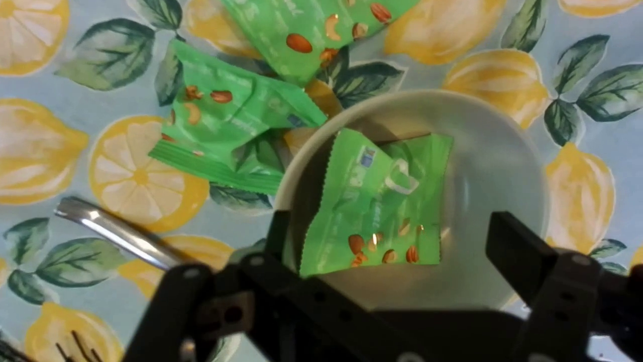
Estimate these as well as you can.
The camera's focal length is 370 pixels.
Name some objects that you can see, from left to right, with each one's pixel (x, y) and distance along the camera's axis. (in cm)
1. silver metal utensil: [114, 229]; 24.4 cm
2. green snack packet: [221, 128]; 20.0 cm
3. green snack packet: [297, 38]; 20.5 cm
4. green snack packet: [378, 206]; 20.7 cm
5. white bowl: [493, 165]; 21.4 cm

